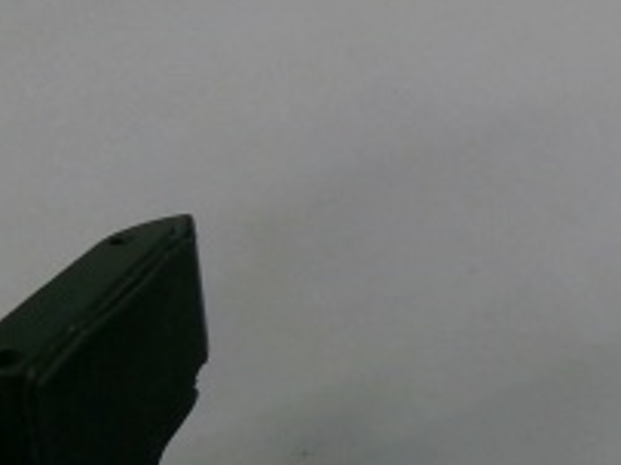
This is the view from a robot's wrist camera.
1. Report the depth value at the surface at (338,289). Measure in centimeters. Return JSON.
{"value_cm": 14.4}
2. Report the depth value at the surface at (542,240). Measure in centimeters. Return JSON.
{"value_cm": 14.1}
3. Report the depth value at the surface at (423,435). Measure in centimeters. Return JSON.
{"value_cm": 12.3}
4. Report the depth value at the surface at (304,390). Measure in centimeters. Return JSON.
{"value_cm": 13.3}
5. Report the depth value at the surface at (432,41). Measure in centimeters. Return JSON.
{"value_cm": 18.3}
